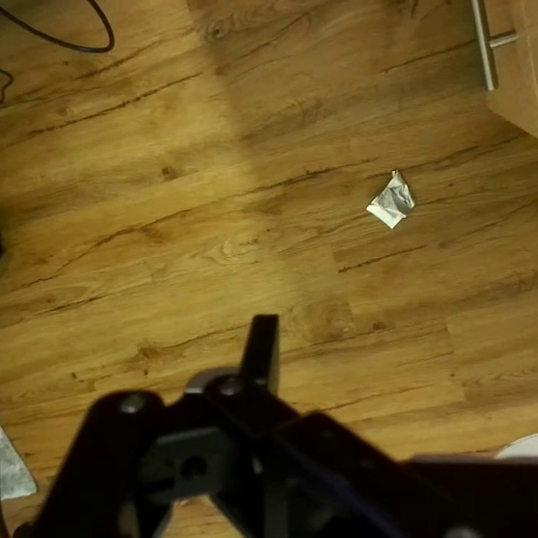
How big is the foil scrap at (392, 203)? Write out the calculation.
True size ≈ 8.0 cm
Endpoints: (380, 221), (407, 184)
Apparent size = √((407 − 380)² + (221 − 184)²) = 46 px
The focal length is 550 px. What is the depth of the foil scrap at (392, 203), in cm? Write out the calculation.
Depth = focal length × true size ÷ apparent size = 550 × 8.0 ÷ 46 = 95.7 cm
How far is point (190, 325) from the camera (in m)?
1.085
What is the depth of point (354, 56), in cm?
88.8
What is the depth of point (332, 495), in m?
0.081
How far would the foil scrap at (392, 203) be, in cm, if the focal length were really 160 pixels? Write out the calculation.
Depth = focal length × true size ÷ apparent size = 160 × 8.0 ÷ 46 = 27.8 cm
